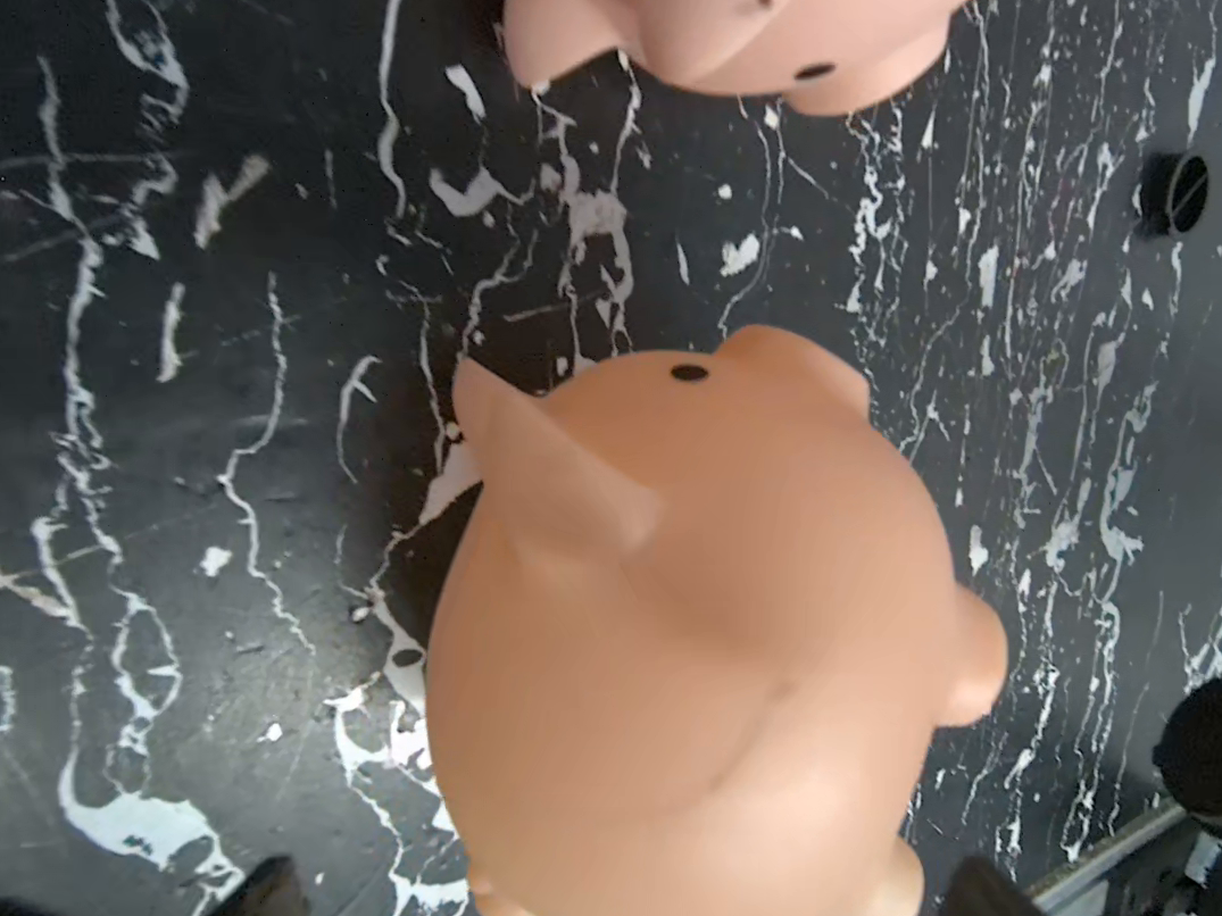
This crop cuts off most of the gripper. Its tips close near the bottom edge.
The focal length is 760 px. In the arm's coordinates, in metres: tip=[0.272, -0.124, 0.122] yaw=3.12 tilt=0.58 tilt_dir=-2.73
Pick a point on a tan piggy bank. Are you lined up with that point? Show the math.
Tan piggy bank: pixel (686, 651)
Spot straight below the gripper: (518, 751)
Gap right in the picture: about 0.021 m
Gap up in the picture: about 0.018 m
Picture right, in the arm's axes = (cos(yaw), sin(yaw)) = (cos(3.12), sin(3.12)) = (-1.000, 0.022)
Picture up, in the arm's axes = (-sin(yaw), cos(yaw)) = (-0.022, -1.000)
Move = gap right * picture right + gap up * picture up = 0.021 * (-1.000, 0.022) + 0.018 * (-0.022, -1.000) = (-0.021, -0.018) m
New position = tip + move = (0.272, -0.124) + (-0.021, -0.018) = (0.251, -0.142) m
Distance to move = sqrt((-0.021)^2 + (-0.018)^2) = 0.028 m
Lined up (within 0.02 m)? 0.028 >= 0.02, so no
